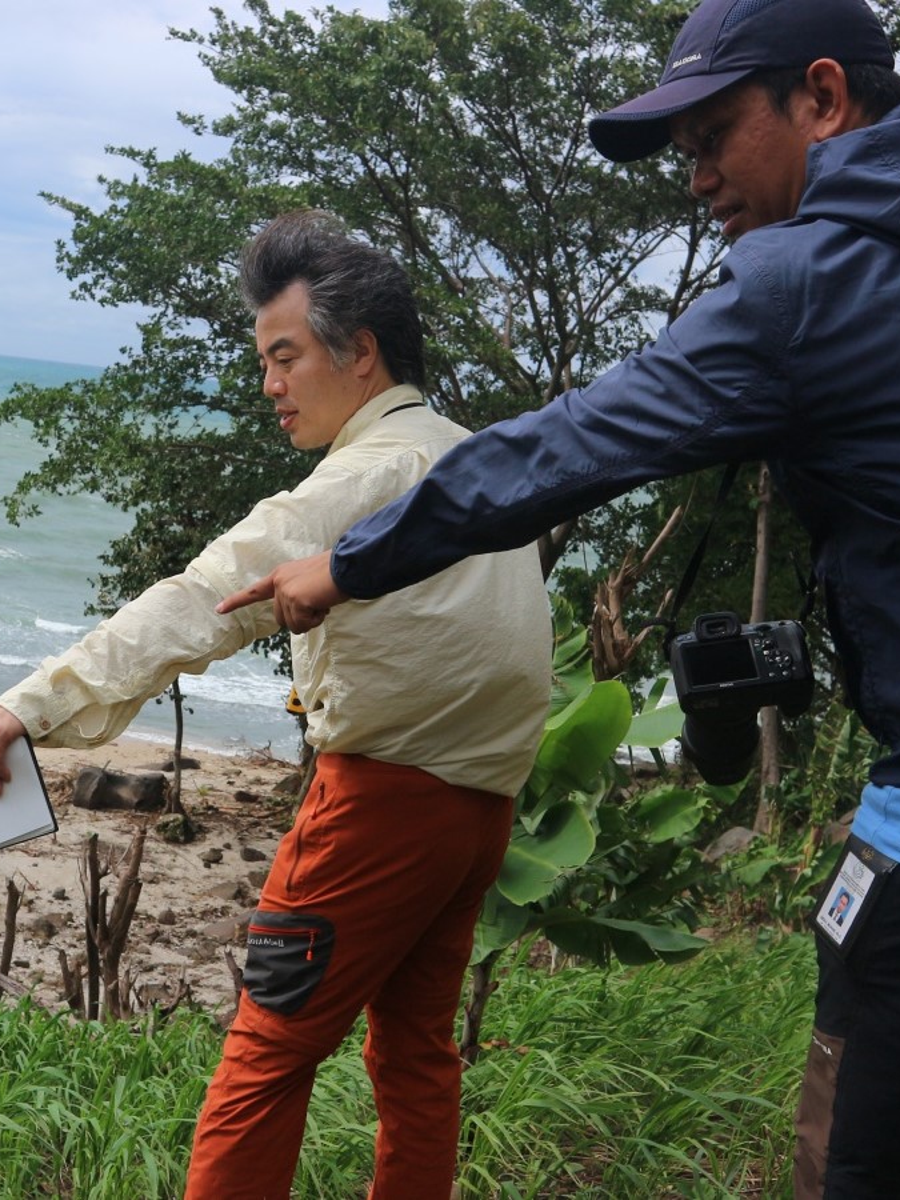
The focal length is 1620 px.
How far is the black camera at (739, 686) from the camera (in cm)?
221.7
